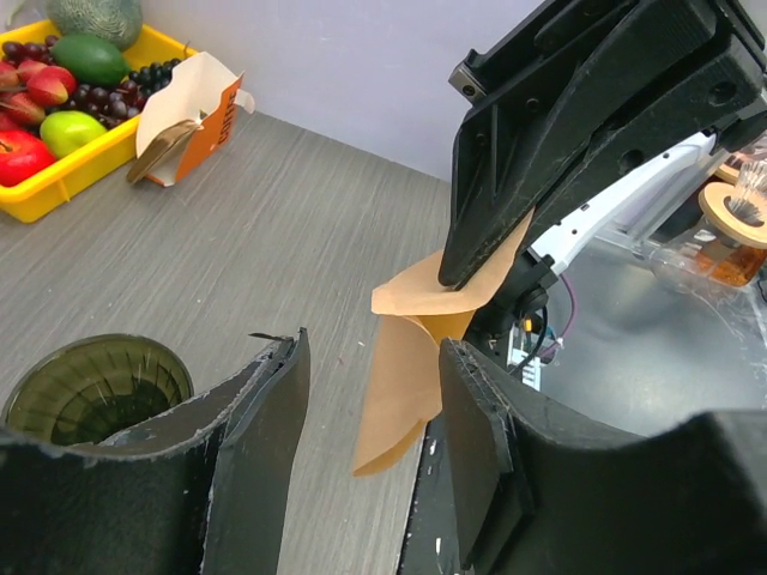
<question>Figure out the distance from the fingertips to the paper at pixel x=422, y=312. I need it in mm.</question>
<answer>around 21 millimeters</answer>
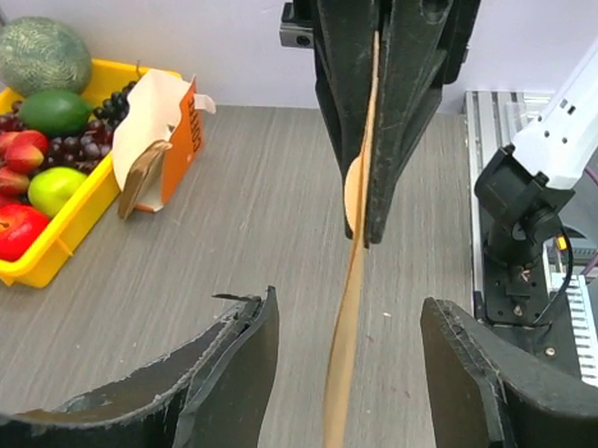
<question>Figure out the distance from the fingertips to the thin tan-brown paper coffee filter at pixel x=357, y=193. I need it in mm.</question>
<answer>around 42 millimeters</answer>
